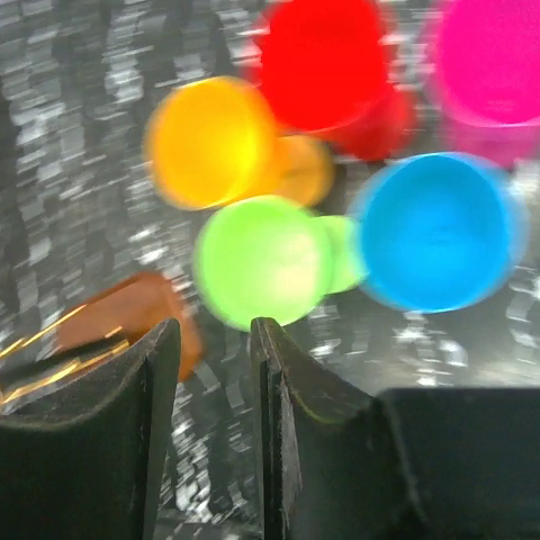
Operator: Do you disagree or agree: the gripper isn't to the right of the red cup at 320,73 in the wrist camera image.
Robot: agree
Operator: Which direction in the picture, right or left, would the magenta cup at 514,61 travel if it were pushed directly toward the gripper?
Robot: left
Operator: If I stand where the camera is, which way do I move my hand to go from the red cup at 320,73 to the magenta cup at 514,61, left or right?
Robot: right
